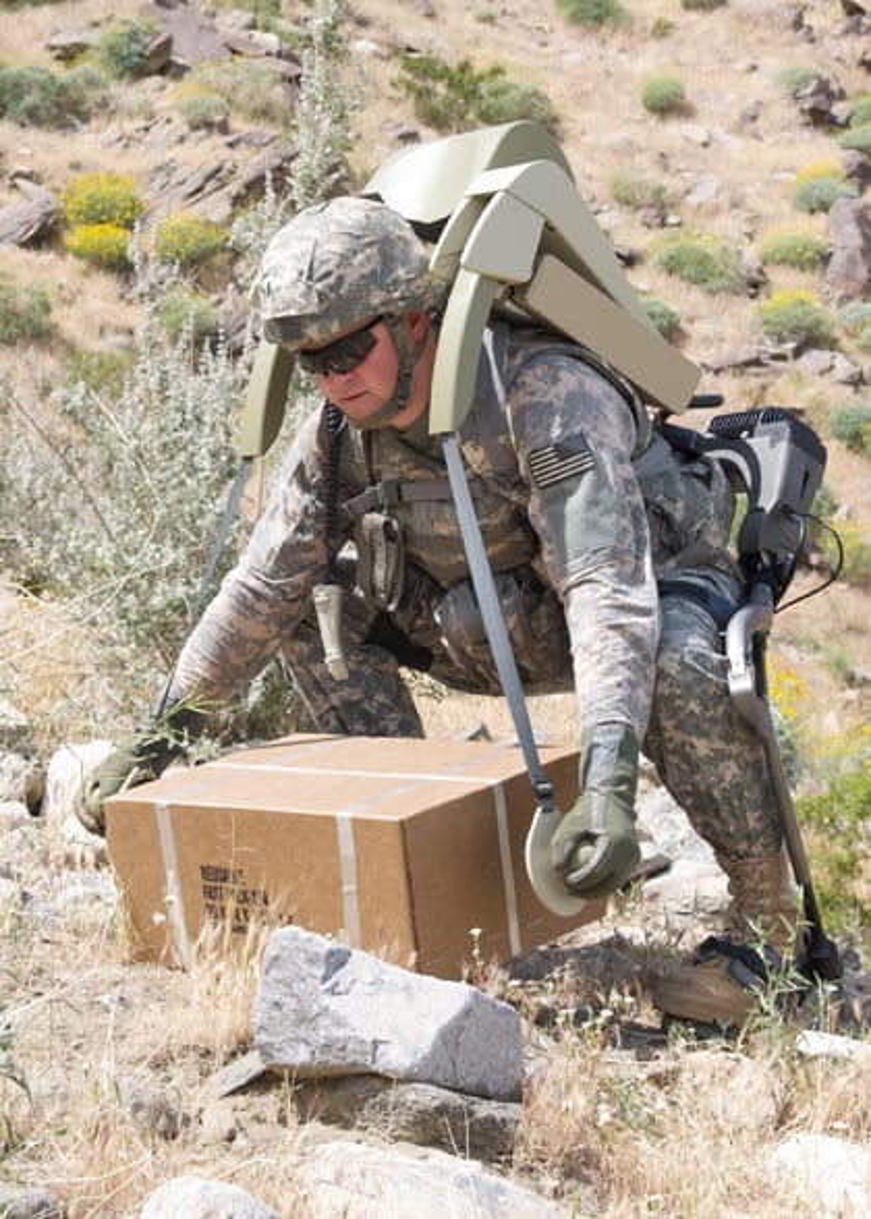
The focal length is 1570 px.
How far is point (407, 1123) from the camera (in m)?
2.363
